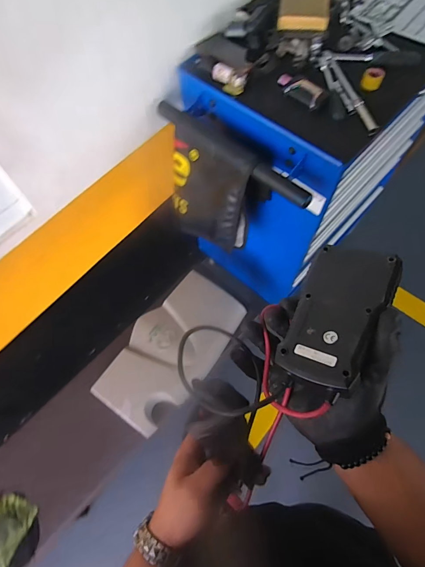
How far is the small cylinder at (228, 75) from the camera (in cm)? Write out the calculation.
Opposite edges: (212, 68), (244, 84)
Real span ~ 8.1 cm
Apparent span = sqrt((244 - 212)**2 + (84 - 68)**2) = 36 px
Focal length ~ 330 px
Depth = focal length * real span / apparent span = 330 * 8.1 / 36 = 74.2 cm
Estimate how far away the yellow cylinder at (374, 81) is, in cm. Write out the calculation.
Opposite edges: (361, 79), (383, 79)
Real span ~ 5.0 cm
Apparent span = 383 - 361 = 22 px
Depth = focal length * real span / apparent span = 330 * 5.0 / 22 = 75.0 cm
